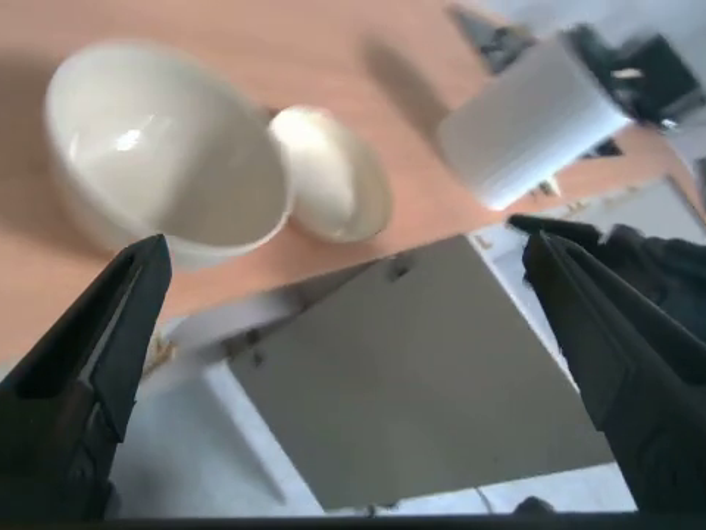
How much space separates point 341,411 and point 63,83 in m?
0.764

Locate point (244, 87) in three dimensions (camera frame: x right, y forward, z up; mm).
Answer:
(-92, 402, 151)

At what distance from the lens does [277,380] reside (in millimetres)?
948

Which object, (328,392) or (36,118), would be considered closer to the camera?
(36,118)

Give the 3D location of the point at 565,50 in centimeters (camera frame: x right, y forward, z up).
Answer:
(23.8, 55.8, 24.1)

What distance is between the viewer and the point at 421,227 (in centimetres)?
49.4

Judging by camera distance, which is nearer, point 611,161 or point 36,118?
point 36,118

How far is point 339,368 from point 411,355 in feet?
0.507

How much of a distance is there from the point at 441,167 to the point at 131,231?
46.3cm

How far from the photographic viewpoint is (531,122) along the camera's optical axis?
1.898ft

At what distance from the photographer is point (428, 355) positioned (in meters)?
0.736

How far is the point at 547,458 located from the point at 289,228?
56.5 centimetres

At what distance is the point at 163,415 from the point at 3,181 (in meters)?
0.846

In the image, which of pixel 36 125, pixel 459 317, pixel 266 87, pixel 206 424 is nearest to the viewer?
pixel 36 125

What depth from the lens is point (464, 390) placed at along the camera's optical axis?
727 mm

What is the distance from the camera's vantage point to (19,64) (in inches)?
10.29

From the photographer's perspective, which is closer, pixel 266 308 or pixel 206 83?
pixel 206 83

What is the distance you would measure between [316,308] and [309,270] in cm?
48.7

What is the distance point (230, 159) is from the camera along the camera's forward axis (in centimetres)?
30.1

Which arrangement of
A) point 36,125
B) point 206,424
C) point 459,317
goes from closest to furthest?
point 36,125
point 459,317
point 206,424

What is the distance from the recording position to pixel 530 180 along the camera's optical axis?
24.30 inches

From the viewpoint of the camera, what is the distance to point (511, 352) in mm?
663

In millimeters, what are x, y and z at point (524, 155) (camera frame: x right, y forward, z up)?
(205, 596, 132)
